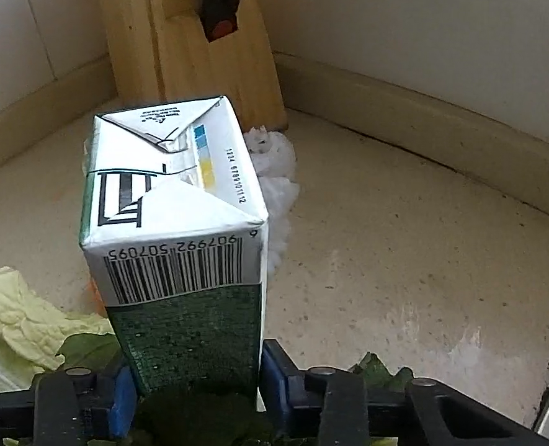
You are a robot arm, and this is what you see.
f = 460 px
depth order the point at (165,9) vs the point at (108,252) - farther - the point at (165,9)
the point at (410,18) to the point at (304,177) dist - 137 millimetres
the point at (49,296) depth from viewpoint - 265 millimetres
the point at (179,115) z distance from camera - 104 millimetres
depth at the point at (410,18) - 294 millimetres
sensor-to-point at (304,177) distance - 327 millimetres
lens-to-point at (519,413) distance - 190 millimetres
